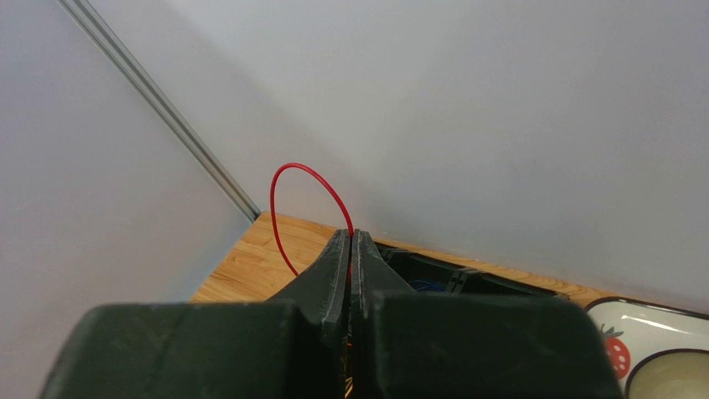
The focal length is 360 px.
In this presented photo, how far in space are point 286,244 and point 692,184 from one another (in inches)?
26.54

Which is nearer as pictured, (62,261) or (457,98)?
(457,98)

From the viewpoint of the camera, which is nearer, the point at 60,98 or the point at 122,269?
the point at 60,98

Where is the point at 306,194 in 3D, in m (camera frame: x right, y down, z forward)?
(-0.089, -0.008, 0.730)

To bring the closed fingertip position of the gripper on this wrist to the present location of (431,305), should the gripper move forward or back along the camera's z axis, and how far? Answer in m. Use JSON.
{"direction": "back", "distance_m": 0.116}

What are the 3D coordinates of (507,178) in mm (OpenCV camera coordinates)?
(183, -23, 414)

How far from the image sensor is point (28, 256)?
2.080ft

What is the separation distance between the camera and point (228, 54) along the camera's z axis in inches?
20.65

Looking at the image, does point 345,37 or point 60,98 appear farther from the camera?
point 60,98

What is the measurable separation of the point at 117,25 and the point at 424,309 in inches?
31.41

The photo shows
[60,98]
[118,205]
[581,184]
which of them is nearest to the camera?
[581,184]

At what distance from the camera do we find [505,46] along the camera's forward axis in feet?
1.004

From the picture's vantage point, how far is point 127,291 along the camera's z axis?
757mm

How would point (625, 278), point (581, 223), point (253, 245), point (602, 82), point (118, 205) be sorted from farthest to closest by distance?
point (253, 245)
point (118, 205)
point (625, 278)
point (581, 223)
point (602, 82)

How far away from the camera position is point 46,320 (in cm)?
66.2

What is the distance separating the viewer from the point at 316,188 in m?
0.689

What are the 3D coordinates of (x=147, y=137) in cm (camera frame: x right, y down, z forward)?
(-43.2, -12.9, 75.6)

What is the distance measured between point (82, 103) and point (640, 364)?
3.006 feet

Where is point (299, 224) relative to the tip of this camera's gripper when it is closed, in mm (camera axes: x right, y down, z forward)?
(-117, 44, 685)

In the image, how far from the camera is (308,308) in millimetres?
72

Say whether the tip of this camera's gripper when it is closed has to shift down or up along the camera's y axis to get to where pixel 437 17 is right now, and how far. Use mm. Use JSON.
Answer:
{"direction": "up", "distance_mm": 180}

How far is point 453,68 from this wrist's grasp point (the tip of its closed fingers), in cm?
26.6

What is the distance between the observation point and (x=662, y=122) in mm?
284

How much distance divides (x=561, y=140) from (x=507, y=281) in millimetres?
233

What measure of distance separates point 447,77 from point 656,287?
13.89 inches

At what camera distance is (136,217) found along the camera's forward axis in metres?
0.757

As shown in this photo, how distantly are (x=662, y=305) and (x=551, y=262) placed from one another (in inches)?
4.88
